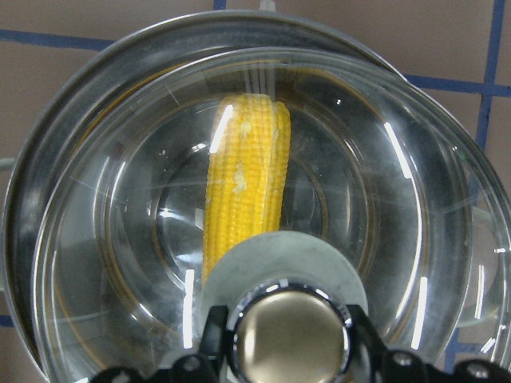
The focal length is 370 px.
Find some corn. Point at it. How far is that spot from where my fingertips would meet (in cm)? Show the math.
Where the fingertips would meet: pixel (284, 325), depth ~ 16.0 cm
Corn: pixel (249, 149), depth ~ 22.1 cm
Forward = object depth - fingertip depth = 22.1 - 16.0 = 6.1 cm
Right of the fingertips ~ -1.6 cm
Down from the fingertips ~ -8.3 cm
Straight-line distance = sqrt(forward**2 + right**2 + down**2) = sqrt(6.1**2 + (-1.6)**2 + (-8.3)**2) = 10.4 cm
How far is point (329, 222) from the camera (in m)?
0.272
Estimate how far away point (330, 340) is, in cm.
12.3
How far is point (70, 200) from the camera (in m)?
0.190
